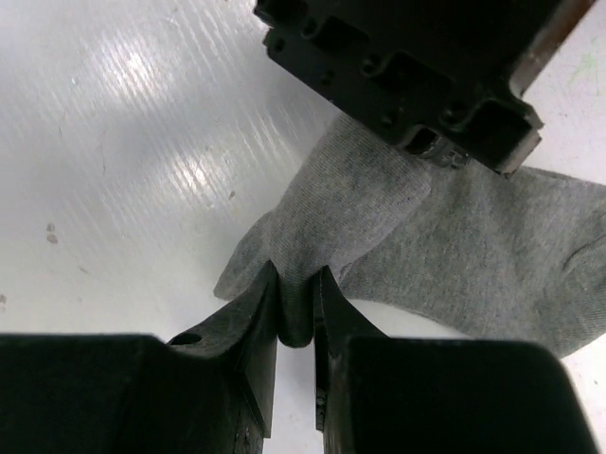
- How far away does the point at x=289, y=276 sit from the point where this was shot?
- Close to 12.3 centimetres.
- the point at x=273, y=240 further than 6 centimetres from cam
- Yes.
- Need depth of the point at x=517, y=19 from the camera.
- Approximately 5.3 centimetres.
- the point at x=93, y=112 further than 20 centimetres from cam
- No.
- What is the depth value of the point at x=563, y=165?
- Its depth is about 16.1 centimetres.
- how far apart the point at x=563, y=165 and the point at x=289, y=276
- I'd say 13.1 centimetres.
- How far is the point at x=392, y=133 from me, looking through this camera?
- I'd estimate 7.2 centimetres.
